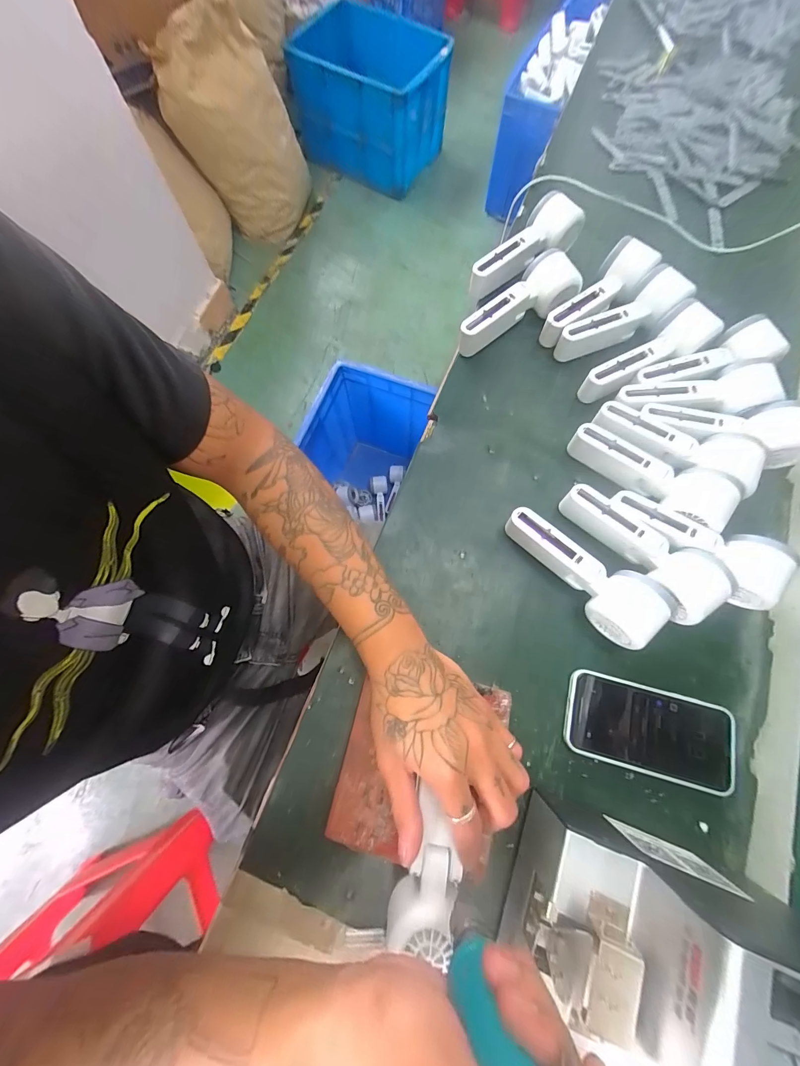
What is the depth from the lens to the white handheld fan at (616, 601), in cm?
36.0
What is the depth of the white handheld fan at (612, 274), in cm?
45.0
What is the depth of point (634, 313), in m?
0.415
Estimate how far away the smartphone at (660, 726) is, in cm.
33.5
